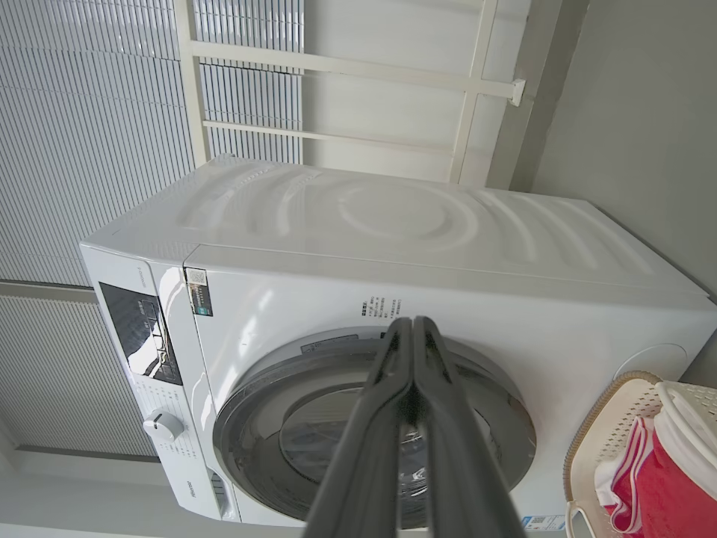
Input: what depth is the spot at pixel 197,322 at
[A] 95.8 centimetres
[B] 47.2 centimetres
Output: [B] 47.2 centimetres
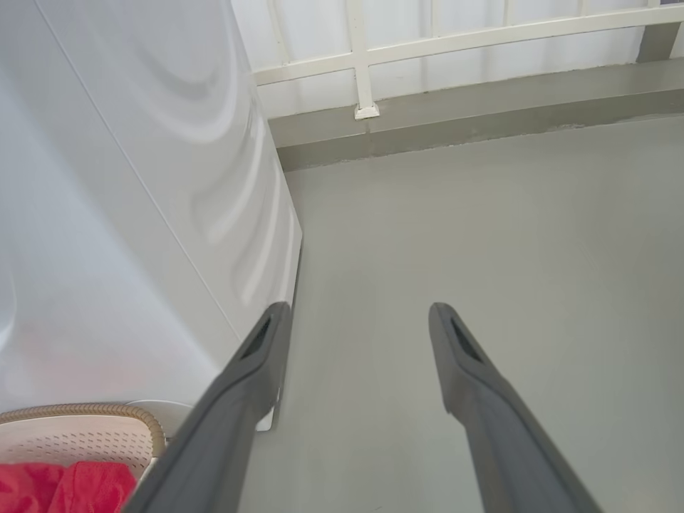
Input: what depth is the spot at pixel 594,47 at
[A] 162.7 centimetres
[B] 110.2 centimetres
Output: [B] 110.2 centimetres
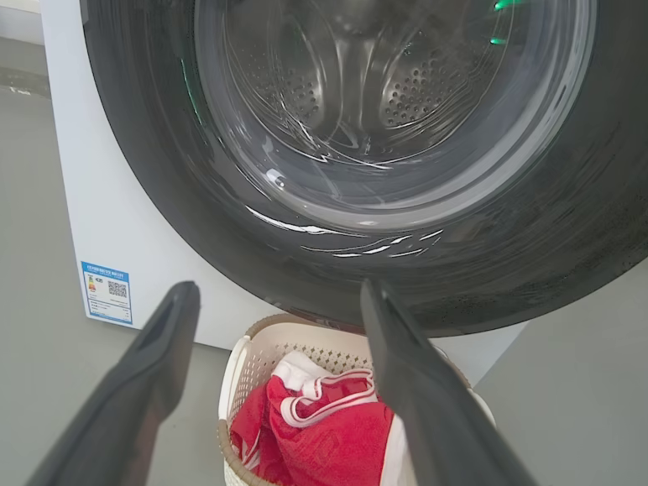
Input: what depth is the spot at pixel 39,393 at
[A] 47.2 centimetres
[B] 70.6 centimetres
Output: [A] 47.2 centimetres
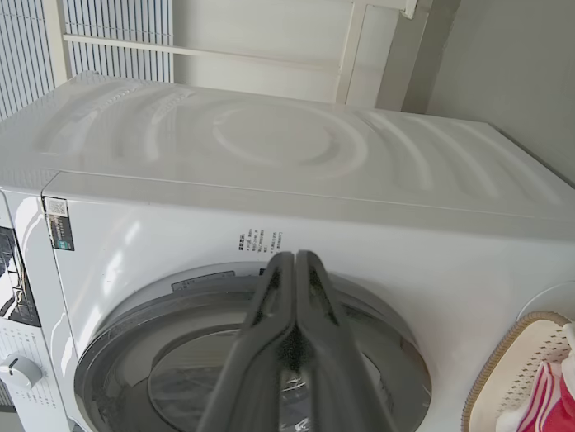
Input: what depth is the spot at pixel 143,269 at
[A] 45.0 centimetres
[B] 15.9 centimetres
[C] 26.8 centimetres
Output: [A] 45.0 centimetres
